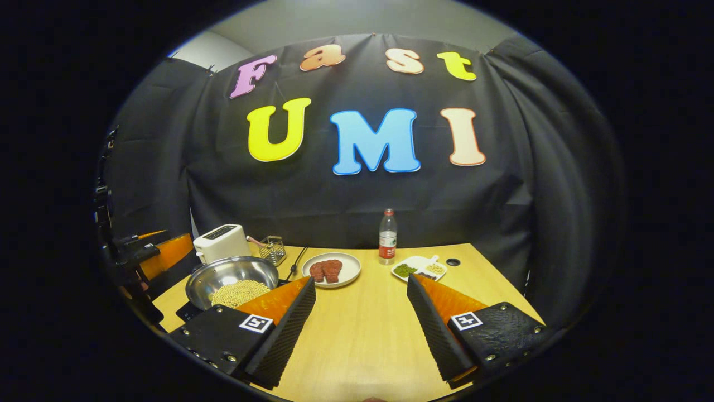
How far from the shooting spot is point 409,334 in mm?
291

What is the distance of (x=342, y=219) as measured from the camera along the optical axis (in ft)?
2.448

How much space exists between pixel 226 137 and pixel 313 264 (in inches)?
32.67

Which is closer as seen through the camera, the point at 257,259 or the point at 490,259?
the point at 257,259

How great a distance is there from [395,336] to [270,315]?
14.28 inches

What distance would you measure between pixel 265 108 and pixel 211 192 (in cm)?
56.5

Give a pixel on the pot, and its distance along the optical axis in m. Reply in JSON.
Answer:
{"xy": [231, 278], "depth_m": 0.379}

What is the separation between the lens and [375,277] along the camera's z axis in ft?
1.785

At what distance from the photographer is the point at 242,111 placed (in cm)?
65.5

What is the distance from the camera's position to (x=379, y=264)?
624 millimetres

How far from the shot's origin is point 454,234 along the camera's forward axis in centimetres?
69.8

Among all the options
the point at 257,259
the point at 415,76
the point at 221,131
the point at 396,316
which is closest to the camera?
the point at 396,316

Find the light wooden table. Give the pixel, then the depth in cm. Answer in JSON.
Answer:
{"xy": [368, 334], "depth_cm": 30.6}

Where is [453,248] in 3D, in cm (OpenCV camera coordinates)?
(40.8, 20.7, 66.9)

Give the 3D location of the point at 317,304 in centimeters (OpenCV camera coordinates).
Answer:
(-11.4, 31.5, 42.2)

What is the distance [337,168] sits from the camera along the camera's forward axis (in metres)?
0.709

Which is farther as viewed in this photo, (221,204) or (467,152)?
(221,204)

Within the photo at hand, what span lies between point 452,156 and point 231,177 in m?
1.025

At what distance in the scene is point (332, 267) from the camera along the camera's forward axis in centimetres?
57.9
